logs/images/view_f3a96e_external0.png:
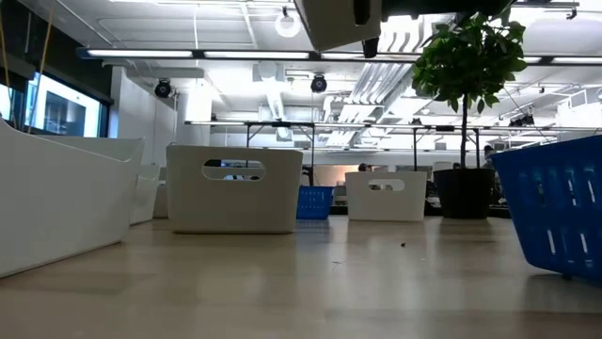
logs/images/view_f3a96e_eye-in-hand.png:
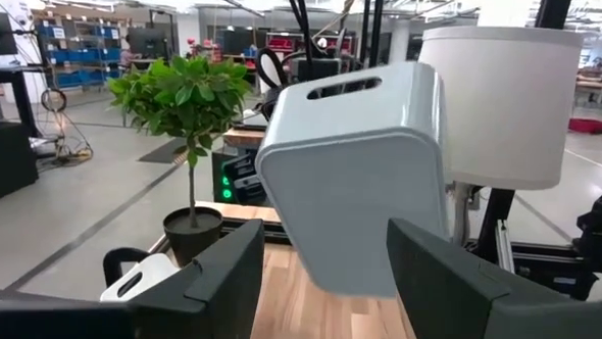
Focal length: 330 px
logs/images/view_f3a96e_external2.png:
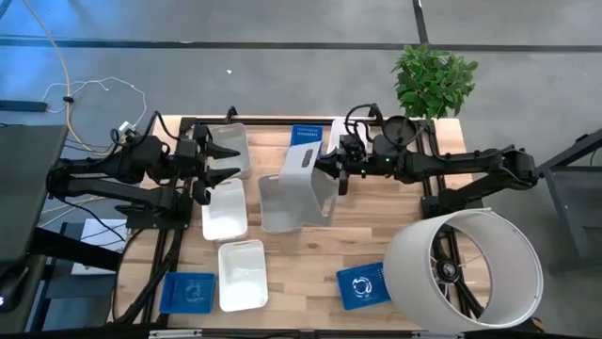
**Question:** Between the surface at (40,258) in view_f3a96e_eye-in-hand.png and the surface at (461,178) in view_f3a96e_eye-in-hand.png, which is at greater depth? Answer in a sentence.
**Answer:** The surface at (40,258) in view_f3a96e_eye-in-hand.png sits farther back.

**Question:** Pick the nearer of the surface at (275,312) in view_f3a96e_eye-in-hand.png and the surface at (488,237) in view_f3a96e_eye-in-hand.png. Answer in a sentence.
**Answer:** The surface at (275,312) in view_f3a96e_eye-in-hand.png is closest.

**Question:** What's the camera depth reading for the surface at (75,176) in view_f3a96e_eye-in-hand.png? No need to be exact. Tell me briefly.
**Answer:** Looks like 348 cm.

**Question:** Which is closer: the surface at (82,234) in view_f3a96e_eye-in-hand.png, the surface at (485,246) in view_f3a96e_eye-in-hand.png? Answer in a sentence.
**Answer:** The surface at (485,246) in view_f3a96e_eye-in-hand.png is nearer.

